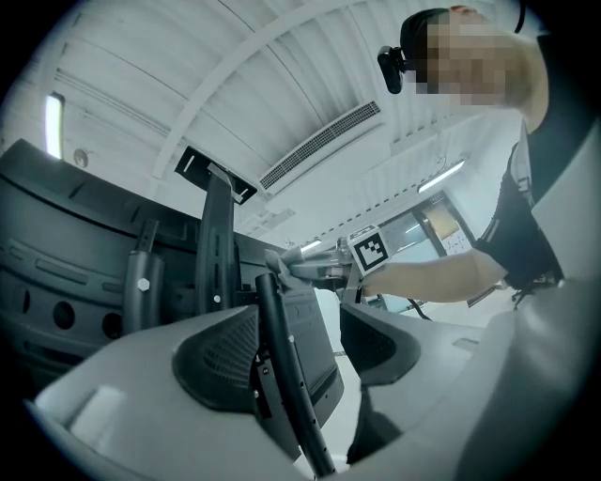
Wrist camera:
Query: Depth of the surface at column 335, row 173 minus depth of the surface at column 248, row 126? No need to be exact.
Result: The additional distance from the camera to the surface at column 335, row 173, beyond the surface at column 248, row 126, is 431 mm.
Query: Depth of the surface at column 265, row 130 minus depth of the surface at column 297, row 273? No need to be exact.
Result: The additional distance from the camera to the surface at column 265, row 130, beyond the surface at column 297, row 273, is 905 mm.
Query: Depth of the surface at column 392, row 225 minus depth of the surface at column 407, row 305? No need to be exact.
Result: The additional distance from the camera to the surface at column 392, row 225, beyond the surface at column 407, row 305, is 795 mm.
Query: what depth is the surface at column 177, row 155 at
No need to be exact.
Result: The surface at column 177, row 155 appears at a camera distance of 1052 mm.
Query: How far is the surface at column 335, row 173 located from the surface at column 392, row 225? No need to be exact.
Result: The segment joining the surface at column 335, row 173 and the surface at column 392, row 225 has a length of 2742 mm.
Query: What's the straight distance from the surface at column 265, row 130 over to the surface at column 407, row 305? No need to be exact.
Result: Between the surface at column 265, row 130 and the surface at column 407, row 305, the distance is 3998 mm.
